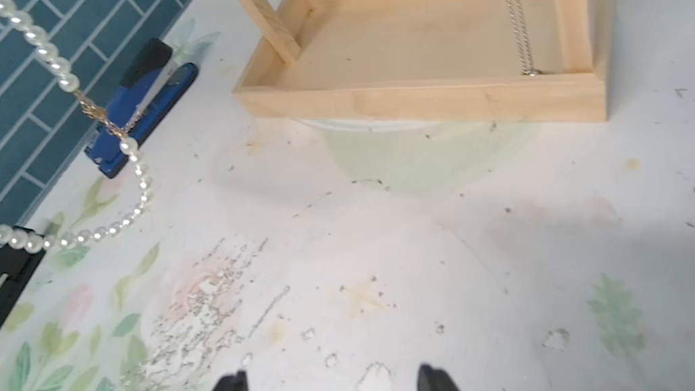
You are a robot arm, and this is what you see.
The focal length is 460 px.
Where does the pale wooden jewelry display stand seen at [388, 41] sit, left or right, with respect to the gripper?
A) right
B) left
A) right
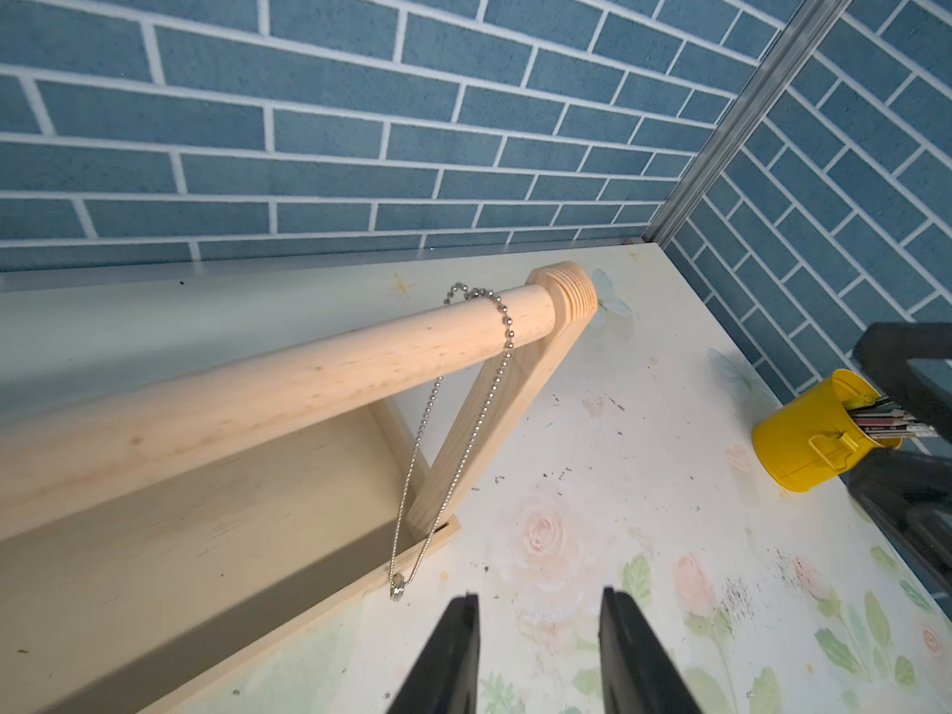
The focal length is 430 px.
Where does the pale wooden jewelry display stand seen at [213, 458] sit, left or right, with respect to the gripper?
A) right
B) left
B) left
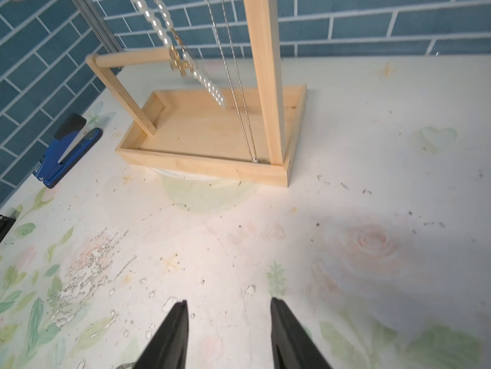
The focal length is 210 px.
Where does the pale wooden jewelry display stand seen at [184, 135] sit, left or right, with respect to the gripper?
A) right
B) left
B) left
